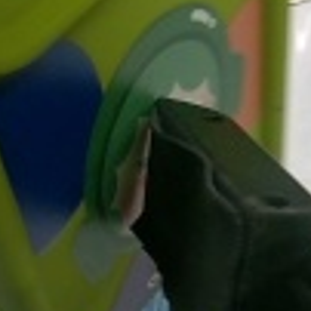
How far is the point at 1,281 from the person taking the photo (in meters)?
0.094

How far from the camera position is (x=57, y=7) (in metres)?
0.087

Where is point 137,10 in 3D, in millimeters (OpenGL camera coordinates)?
(-3, 21, -102)

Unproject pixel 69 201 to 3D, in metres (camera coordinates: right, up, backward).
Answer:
(-0.013, -0.007, -0.101)

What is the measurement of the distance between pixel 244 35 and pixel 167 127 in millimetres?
40

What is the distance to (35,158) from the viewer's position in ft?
0.301

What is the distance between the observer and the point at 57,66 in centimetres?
9.0

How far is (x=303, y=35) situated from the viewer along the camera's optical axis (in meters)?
0.251

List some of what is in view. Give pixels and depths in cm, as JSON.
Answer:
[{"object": "case", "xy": [35, 44], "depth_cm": 8.5}]

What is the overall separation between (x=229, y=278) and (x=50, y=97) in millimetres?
33

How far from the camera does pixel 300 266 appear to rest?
0.279ft

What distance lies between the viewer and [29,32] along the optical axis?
8.4cm

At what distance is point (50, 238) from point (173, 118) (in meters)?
0.027

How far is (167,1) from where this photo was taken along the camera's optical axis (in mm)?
108
